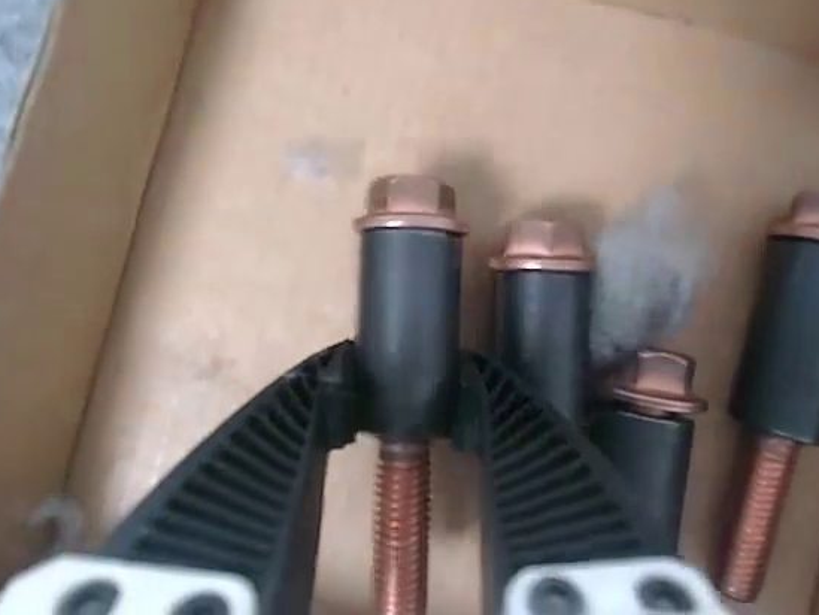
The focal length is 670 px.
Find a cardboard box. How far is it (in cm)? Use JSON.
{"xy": [245, 123], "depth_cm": 14.1}
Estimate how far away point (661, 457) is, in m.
0.118
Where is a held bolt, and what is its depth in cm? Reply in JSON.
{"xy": [402, 526], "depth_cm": 11.0}
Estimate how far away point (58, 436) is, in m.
0.129
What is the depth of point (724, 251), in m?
0.137
